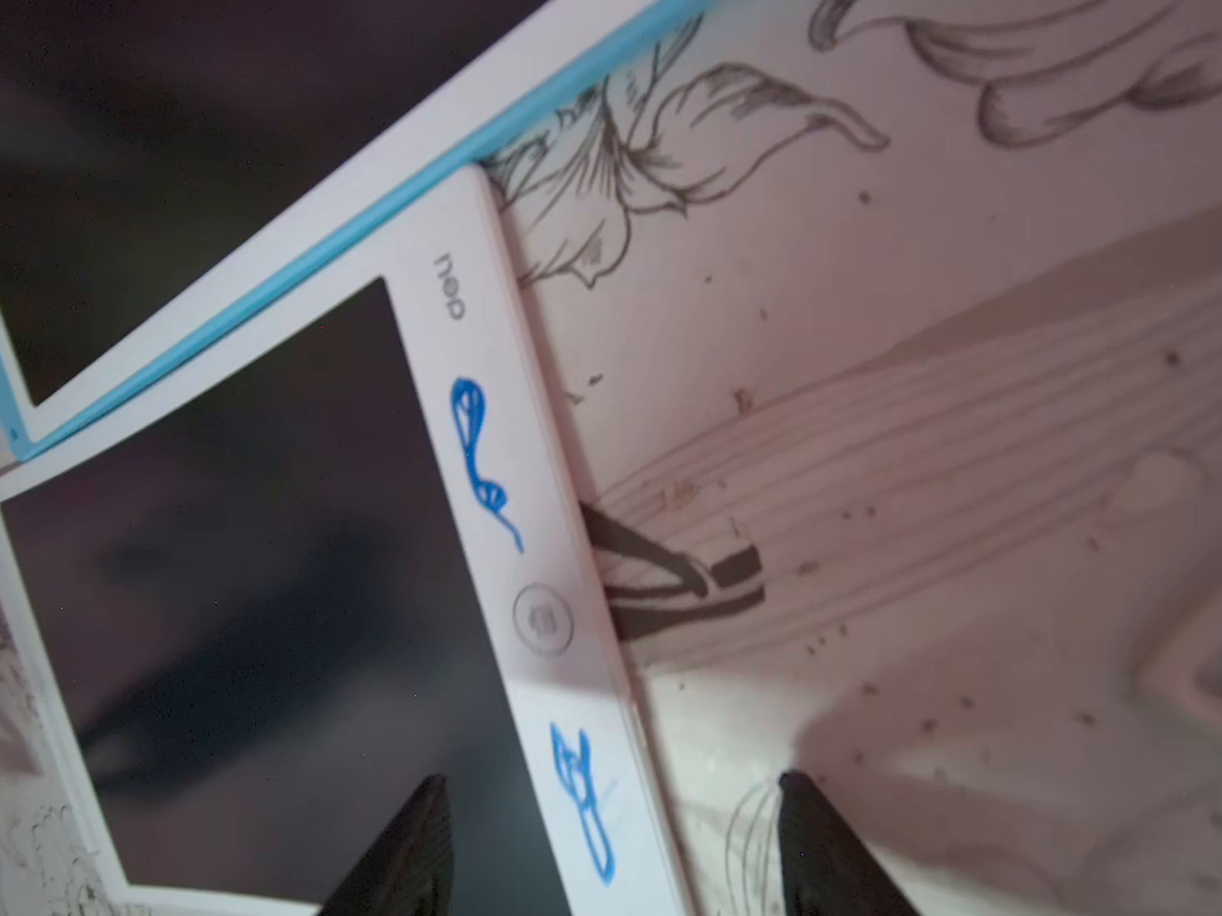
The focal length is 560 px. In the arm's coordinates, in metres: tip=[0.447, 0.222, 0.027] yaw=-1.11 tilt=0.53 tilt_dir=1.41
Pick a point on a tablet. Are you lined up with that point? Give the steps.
Tablet: at (301, 594)
Spot straight below the gripper: (647, 764)
Gap right in the image ≈ -0.096 m
Gap up in the image ≈ 0.018 m
Image right, in the arm's axes = (cos(yaw), sin(yaw)) = (cos(-1.11), sin(-1.11)) = (0.445, -0.896)
Image up, in the arm's axes = (-sin(yaw), cos(yaw)) = (0.896, 0.445)
Move = gap right × image right + gap up × image up = -0.096 × (0.445, -0.896) + 0.018 × (0.896, 0.445) = (-0.027, 0.094) m
Goal = tip + move = (0.447, 0.222) + (-0.027, 0.094) = (0.420, 0.316) m
Distance to move = √((-0.027)² + 0.094²) = 0.098 m
Lined up (within 0.02 m)? 0.098 ≥ 0.02, so no
